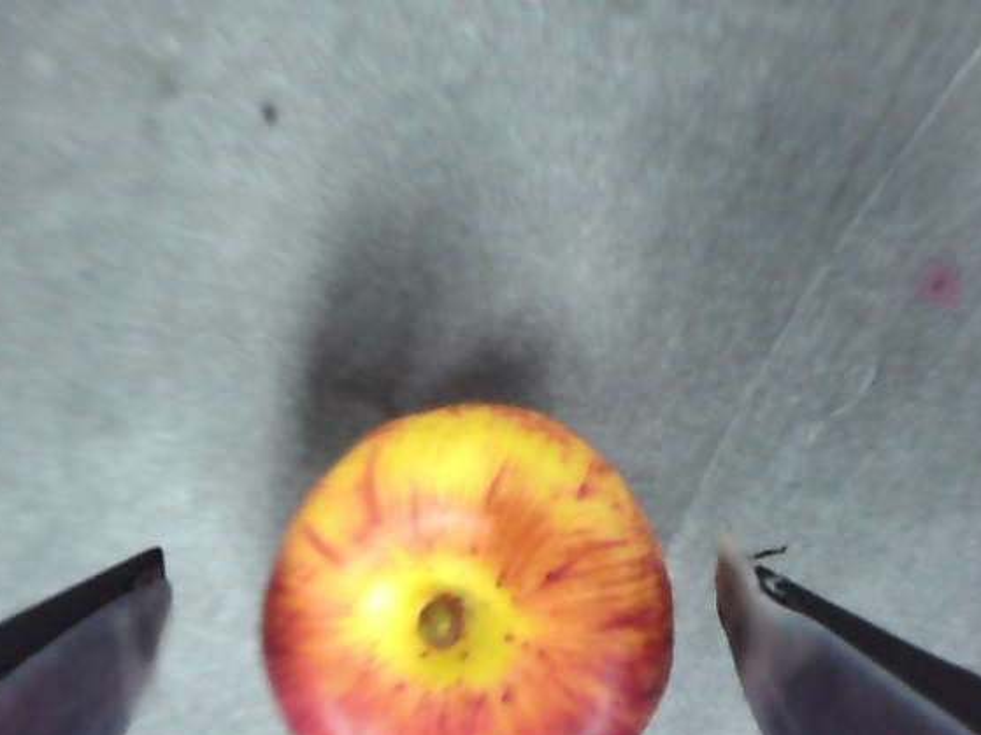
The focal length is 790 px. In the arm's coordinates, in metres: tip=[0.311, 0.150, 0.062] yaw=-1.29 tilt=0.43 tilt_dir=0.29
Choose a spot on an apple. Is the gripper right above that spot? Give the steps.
Apple: at (465, 614)
Where the gripper would land: (450, 571)
Error right in the image ≈ 0.002 m
Error up in the image ≈ -0.005 m
Image right, in the arm's axes = (cos(yaw), sin(yaw)) = (cos(-1.29), sin(-1.29)) = (0.277, -0.961)
Image up, in the arm's axes = (-sin(yaw), cos(yaw)) = (0.961, 0.277)
Move = error right · image right + error up · image up = 0.002 · (0.277, -0.961) + (-0.005) · (0.961, 0.277) = (-0.004, -0.003) m
Goal = tip + move = (0.311, 0.150) + (-0.004, -0.003) = (0.307, 0.147) m
Length of the move = √((-0.004)² + (-0.003)²) = 0.005 m
Lined up (within 0.02 m)? 0.005 < 0.02, so yes
